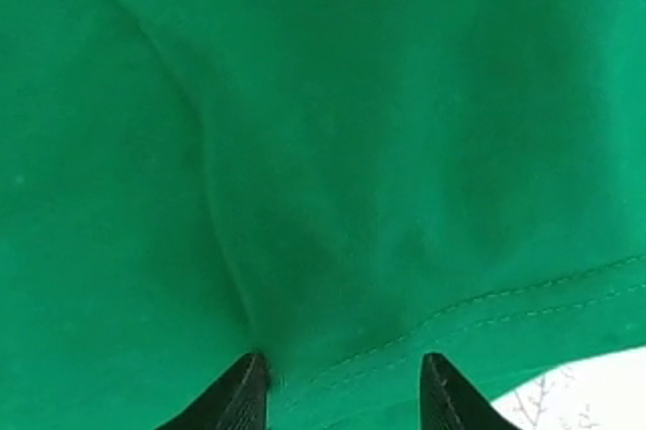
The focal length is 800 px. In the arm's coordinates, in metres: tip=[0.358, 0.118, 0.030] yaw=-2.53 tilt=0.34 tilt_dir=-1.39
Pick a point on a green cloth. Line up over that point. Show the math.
Green cloth: at (120, 83)
Spot straight below the gripper: (333, 332)
Offset right in the picture ≈ -0.035 m
Offset up in the picture ≈ 0.051 m
Picture right, in the arm's axes = (cos(yaw), sin(yaw)) = (cos(-2.53), sin(-2.53)) = (-0.819, -0.574)
Picture up, in the arm's axes = (-sin(yaw), cos(yaw)) = (0.574, -0.819)
Move = offset right · picture right + offset up · picture up = -0.035 · (-0.819, -0.574) + 0.051 · (0.574, -0.819) = (0.058, -0.022) m
New position = tip + move = (0.358, 0.118) + (0.058, -0.022) = (0.416, 0.096) m
Length of the move = √(0.058² + (-0.022)²) = 0.062 m
Lined up before the move (within 0.02 m)? 0.062 ≥ 0.02, so no
